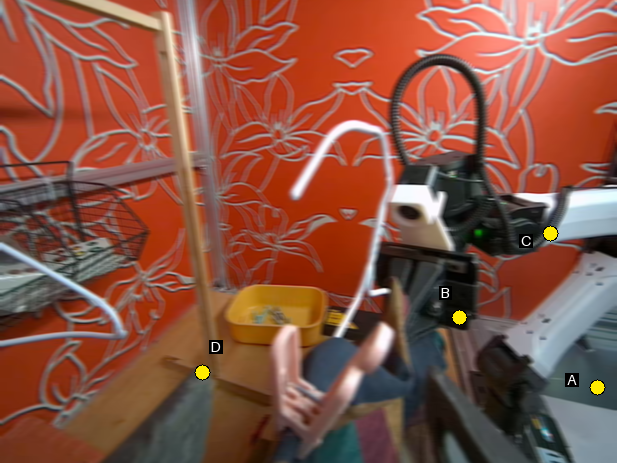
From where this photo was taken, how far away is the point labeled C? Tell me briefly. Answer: Approximately 316 mm.
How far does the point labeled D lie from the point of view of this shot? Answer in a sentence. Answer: Its depth is about 91 mm.
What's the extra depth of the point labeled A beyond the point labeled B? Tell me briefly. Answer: 282 mm more distance.
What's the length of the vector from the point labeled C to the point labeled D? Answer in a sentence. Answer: They're about 397 mm apart.
